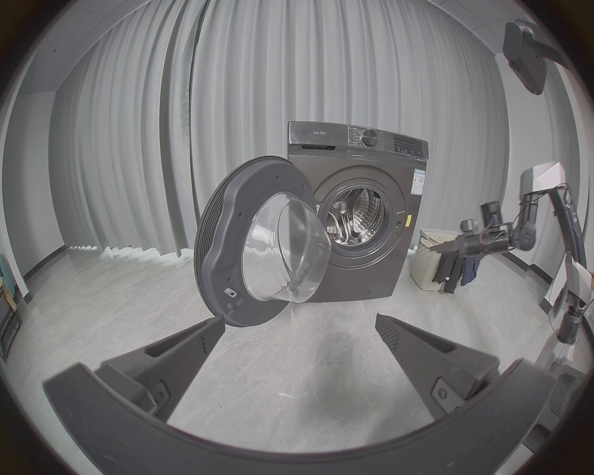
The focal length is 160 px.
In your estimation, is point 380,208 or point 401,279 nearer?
point 380,208

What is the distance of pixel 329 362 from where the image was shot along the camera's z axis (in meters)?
0.521

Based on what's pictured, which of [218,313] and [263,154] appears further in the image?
[263,154]

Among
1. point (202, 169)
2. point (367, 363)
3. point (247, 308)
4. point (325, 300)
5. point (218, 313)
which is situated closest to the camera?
point (218, 313)

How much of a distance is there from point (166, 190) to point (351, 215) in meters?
1.250

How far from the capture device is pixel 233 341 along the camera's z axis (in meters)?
0.596

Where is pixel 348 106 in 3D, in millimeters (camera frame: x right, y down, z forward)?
(355, -884, 876)

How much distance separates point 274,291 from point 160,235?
50.33 inches

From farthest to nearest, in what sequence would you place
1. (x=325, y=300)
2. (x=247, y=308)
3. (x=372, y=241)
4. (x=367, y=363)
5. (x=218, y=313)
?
(x=325, y=300) > (x=372, y=241) > (x=367, y=363) > (x=247, y=308) > (x=218, y=313)

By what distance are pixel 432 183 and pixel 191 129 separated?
77.41 inches

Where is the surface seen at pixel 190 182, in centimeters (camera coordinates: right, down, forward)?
(-74.9, -38.4, 98.6)

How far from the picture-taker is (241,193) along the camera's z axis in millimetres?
269

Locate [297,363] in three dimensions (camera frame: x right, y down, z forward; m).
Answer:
(0.004, 0.486, 0.523)

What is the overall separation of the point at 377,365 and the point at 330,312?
0.339m

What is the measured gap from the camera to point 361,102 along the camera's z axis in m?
0.858

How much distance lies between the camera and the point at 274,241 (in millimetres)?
313

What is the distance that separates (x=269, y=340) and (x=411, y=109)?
1.757 m

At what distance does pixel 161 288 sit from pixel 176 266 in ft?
0.892

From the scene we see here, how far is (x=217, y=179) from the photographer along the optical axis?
102.4 cm

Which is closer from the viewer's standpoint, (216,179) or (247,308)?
(247,308)

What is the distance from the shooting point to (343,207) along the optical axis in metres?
0.835

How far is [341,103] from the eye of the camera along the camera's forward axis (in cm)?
85.4

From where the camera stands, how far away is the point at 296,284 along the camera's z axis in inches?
13.45
